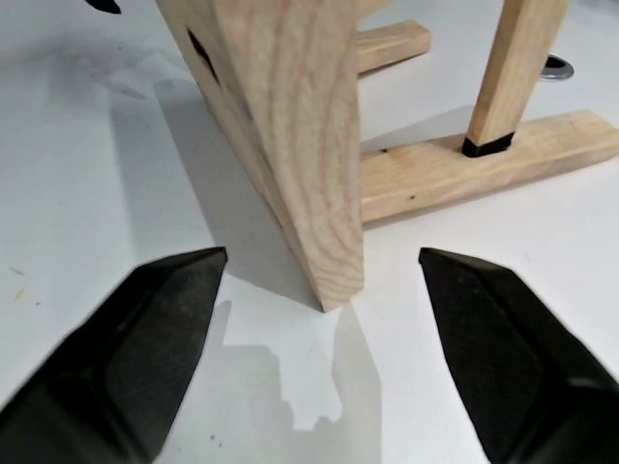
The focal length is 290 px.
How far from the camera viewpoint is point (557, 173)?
191 mm

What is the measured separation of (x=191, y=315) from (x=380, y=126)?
0.217 meters

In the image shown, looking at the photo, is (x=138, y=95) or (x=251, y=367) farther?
(x=138, y=95)

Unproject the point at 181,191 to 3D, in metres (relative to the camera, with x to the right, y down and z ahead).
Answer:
(-0.093, -0.039, 0.208)

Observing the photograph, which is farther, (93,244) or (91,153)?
(91,153)

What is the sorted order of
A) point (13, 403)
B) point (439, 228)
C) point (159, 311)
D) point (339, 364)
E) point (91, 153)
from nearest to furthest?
point (13, 403)
point (159, 311)
point (339, 364)
point (439, 228)
point (91, 153)

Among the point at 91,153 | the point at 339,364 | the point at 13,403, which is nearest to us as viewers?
the point at 13,403

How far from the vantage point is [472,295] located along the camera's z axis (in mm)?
71

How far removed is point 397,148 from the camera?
0.607 feet

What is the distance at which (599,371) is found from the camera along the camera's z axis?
0.048 metres

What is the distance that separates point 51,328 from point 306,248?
0.151 meters

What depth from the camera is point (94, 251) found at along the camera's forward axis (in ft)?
0.594

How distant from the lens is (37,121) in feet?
0.893

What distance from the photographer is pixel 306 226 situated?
0.299 feet

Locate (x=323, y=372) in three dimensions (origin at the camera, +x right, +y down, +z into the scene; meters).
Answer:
(0.005, 0.057, 0.133)

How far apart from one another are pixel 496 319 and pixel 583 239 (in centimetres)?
15.7

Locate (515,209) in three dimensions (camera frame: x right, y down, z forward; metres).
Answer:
(0.125, -0.023, 0.181)

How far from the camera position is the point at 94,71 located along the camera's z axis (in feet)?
1.071

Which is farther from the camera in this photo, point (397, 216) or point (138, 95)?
point (138, 95)

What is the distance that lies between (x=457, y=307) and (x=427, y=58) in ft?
1.039

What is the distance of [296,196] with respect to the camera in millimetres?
80

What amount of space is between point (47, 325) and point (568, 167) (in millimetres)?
321

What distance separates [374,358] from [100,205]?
0.674ft
